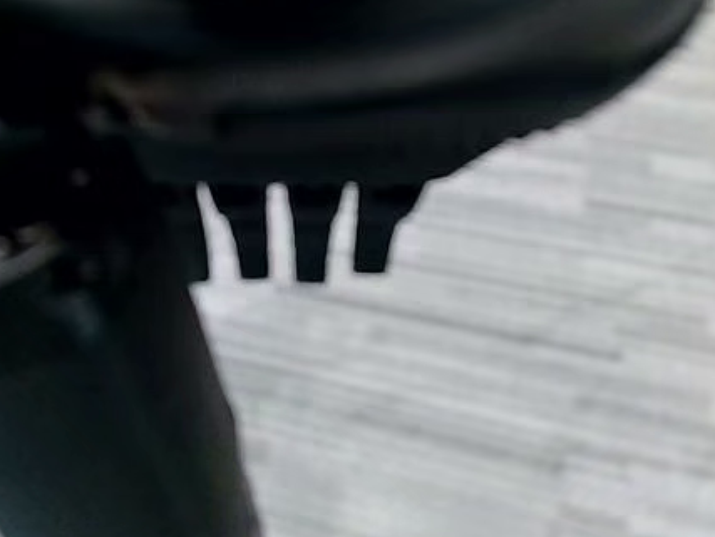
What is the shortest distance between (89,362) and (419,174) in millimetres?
53

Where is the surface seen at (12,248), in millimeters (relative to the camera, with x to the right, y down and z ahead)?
(-43, -3, 60)

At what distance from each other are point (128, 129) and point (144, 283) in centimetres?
2.1

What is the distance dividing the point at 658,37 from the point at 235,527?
0.098m

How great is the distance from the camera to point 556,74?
0.059 m

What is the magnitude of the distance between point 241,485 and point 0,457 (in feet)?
0.136

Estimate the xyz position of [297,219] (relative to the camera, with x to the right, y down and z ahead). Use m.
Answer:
(-0.013, -0.011, 0.109)

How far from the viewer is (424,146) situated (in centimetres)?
6.9

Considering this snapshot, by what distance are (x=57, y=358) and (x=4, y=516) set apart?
0.030 m

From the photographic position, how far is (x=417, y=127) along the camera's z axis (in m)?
0.066

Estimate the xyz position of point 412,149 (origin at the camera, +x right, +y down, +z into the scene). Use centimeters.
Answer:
(0.7, -1.6, 7.0)

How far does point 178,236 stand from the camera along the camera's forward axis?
8.4 cm

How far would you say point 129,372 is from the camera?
67 mm

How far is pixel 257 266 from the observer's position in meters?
0.117

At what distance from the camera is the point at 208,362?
0.082 m

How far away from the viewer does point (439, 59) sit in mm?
56

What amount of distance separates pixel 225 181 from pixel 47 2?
0.100 ft

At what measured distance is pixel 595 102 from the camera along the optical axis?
0.219ft
